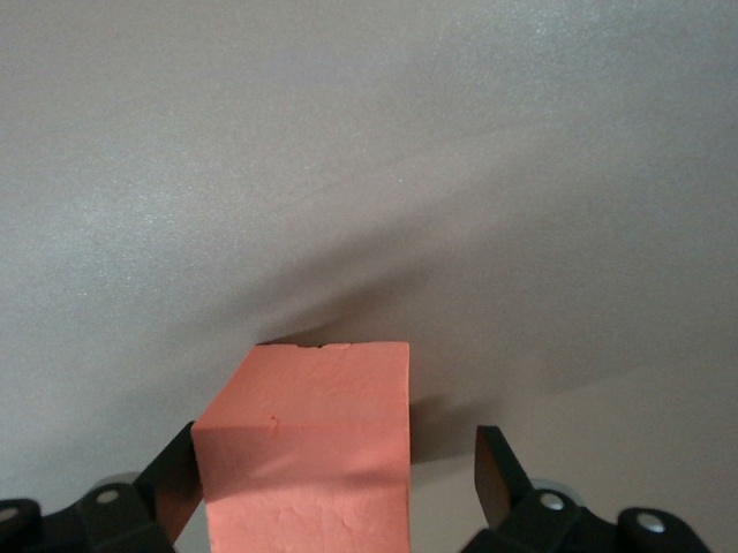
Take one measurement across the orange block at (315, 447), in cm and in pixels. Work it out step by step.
Actual size ≈ 6.0 cm
Edges: (195, 447), (408, 447)
Size in the image = 408 − 195 = 213 px
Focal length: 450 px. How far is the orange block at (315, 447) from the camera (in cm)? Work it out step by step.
Distance = focal length × actual size ÷ size in the image = 450 × 6.0 ÷ 213 = 12.7 cm
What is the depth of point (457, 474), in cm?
19.1
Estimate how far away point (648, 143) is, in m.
0.15
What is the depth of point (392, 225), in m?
0.16
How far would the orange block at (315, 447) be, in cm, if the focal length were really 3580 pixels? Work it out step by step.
Distance = focal length × actual size ÷ size in the image = 3580 × 6.0 ÷ 213 = 100.8 cm
